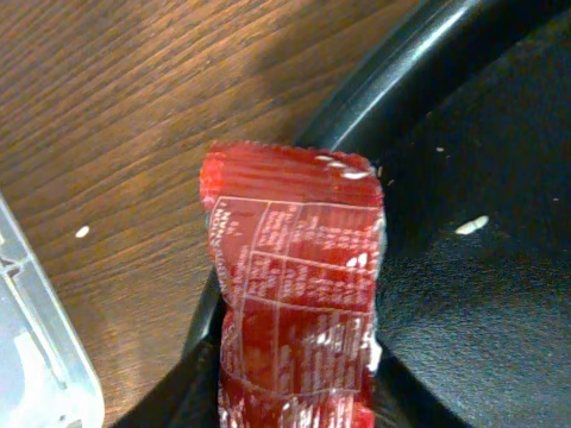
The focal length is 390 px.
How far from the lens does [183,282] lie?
0.413 ft

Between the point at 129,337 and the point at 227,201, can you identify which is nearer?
the point at 227,201

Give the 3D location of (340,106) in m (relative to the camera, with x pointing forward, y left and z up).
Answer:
(0.085, -0.012, 0.024)

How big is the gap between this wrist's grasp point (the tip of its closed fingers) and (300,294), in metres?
0.03

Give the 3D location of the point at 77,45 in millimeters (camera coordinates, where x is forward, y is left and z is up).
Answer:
(119, 64, 52)

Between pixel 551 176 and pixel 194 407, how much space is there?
89 mm

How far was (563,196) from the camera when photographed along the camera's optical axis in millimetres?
85

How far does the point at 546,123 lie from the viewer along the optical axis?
0.272 ft

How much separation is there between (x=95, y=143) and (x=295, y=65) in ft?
0.23

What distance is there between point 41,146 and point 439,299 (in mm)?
135

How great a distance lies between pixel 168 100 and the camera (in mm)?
114

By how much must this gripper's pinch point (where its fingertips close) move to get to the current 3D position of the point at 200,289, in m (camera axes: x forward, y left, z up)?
(0.029, 0.028, 0.010)

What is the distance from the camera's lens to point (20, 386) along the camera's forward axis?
152 mm

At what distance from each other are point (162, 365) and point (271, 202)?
9.5 cm

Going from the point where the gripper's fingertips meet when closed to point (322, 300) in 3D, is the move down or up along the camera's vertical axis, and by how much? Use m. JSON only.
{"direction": "up", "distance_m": 0.018}

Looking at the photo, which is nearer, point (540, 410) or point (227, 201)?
point (227, 201)

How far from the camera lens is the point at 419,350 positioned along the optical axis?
10.5cm

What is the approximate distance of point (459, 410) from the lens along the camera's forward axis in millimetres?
105

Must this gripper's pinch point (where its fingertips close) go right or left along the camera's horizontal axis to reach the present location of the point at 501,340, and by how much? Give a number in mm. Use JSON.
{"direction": "right", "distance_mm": 55}

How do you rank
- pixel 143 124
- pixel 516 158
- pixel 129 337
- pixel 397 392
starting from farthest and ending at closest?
1. pixel 129 337
2. pixel 143 124
3. pixel 516 158
4. pixel 397 392

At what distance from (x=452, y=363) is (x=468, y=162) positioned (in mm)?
54

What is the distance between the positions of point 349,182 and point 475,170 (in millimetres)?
37

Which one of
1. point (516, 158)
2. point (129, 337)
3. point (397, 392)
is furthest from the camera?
point (129, 337)

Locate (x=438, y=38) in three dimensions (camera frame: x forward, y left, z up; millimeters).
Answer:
(79, -32, 36)

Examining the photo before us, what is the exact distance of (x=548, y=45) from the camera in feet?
0.26

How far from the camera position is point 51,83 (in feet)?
0.41

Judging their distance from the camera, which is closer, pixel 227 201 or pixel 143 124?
pixel 227 201
